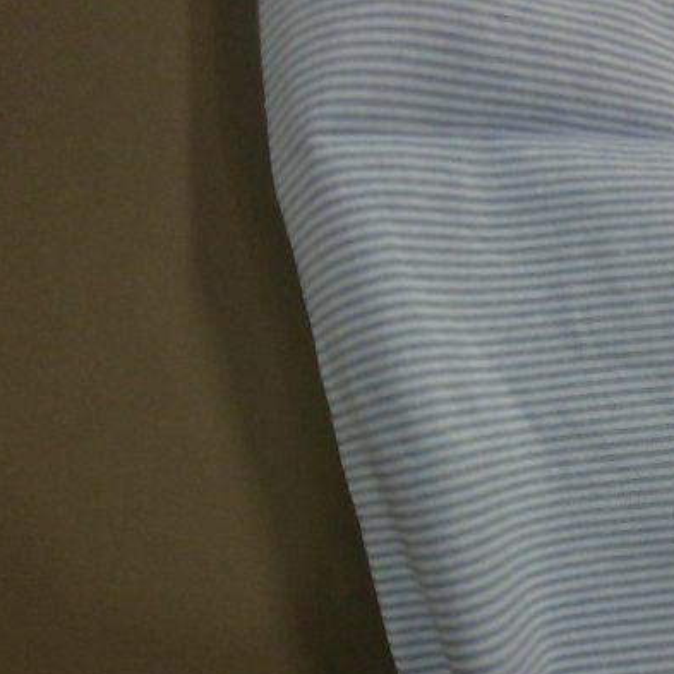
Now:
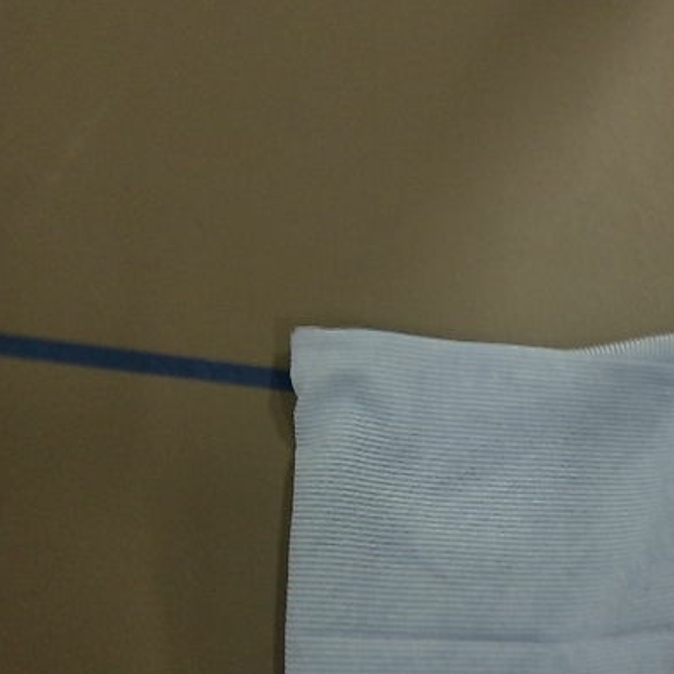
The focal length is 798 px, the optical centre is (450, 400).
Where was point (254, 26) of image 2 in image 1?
out of view
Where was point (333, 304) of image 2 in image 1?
out of view
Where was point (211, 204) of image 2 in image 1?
out of view
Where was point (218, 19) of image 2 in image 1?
out of view
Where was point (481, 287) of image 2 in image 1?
out of view
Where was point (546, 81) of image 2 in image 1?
out of view
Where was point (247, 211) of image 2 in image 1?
out of view
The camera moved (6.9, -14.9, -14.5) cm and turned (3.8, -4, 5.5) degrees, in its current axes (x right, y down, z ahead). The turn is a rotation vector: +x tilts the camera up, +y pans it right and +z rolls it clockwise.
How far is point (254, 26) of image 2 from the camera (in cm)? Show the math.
Same point in image 1: out of view, so can't triangulate
Estimated depth: about 40.1 cm
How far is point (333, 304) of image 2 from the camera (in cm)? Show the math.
Same point in image 1: out of view, so can't triangulate
Estimated depth: about 36.8 cm
